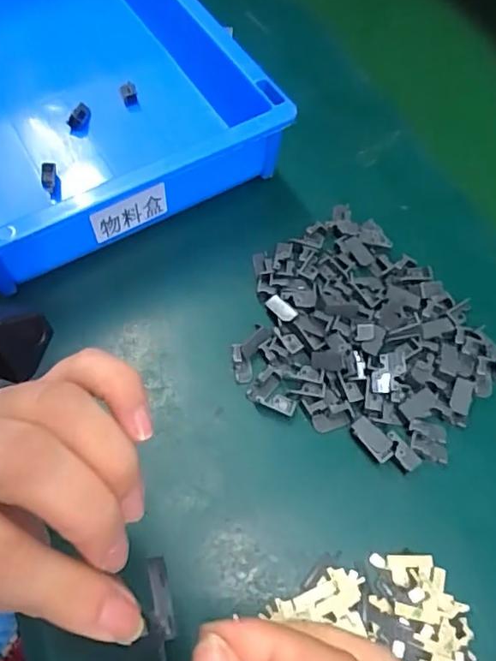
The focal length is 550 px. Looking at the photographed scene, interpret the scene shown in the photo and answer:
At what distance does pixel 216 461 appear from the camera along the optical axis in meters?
0.31

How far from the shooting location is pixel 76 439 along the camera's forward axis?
143mm

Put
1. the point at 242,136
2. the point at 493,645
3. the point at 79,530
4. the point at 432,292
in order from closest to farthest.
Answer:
the point at 79,530, the point at 493,645, the point at 242,136, the point at 432,292

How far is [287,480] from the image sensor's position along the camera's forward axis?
30.5cm

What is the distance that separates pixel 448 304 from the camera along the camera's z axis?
1.149 feet

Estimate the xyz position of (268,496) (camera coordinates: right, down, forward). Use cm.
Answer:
(1.0, 8.8, 30.0)

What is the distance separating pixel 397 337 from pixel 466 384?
0.04 m

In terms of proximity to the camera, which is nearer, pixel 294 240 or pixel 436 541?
pixel 436 541

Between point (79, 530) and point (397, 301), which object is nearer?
point (79, 530)

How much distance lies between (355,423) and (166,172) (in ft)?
0.58

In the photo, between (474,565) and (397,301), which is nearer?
(474,565)

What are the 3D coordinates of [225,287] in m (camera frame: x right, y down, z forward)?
(-0.015, -0.028, 0.358)

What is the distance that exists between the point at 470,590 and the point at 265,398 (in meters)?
0.14

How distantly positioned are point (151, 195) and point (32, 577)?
0.804 ft

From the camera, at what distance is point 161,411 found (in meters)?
0.32

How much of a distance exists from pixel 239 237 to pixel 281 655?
0.27 metres

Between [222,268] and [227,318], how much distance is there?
0.124ft

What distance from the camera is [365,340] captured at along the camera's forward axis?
33.0cm

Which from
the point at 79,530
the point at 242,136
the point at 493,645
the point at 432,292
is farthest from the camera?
the point at 432,292

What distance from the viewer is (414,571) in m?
0.29

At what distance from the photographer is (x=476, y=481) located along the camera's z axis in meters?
0.31

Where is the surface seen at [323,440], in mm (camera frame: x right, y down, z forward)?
(41, 61, 316)

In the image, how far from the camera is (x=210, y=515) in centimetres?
29.4
